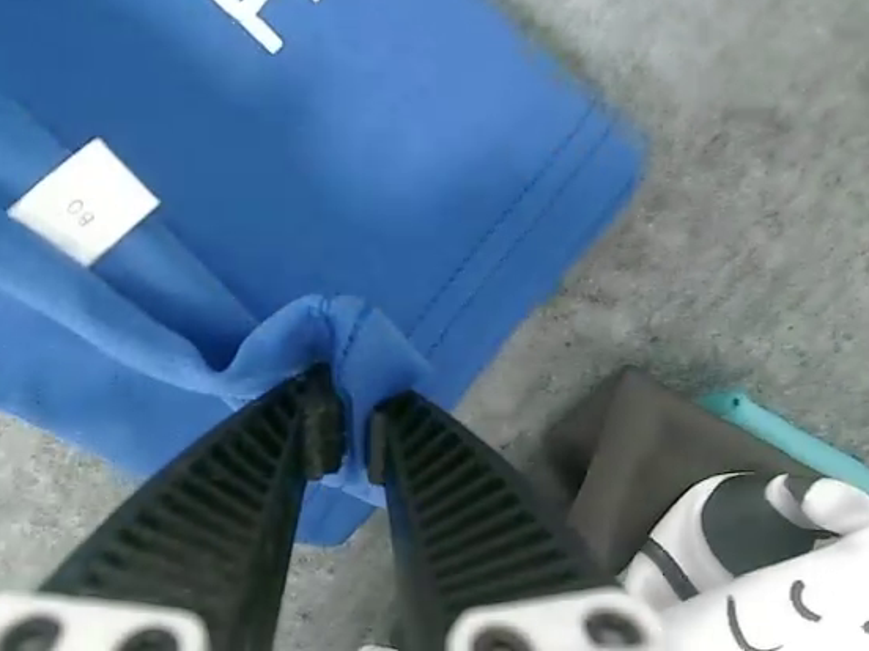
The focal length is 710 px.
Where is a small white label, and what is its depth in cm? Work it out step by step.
Pixel: (85, 202)
Edges: (46, 240), (126, 168)
Size in pixels = sqrt((126 - 46)^2 + (240 - 168)^2) = 108 px
Real size: about 2.4 cm
Depth = focal length * real size / size in pixels = 710 * 2.4 / 108 = 15.8 cm
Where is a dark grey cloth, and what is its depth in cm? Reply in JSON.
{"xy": [638, 437], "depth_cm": 17.8}
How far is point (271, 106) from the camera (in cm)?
16.2
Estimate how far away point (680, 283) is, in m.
0.193
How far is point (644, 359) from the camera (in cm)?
20.1
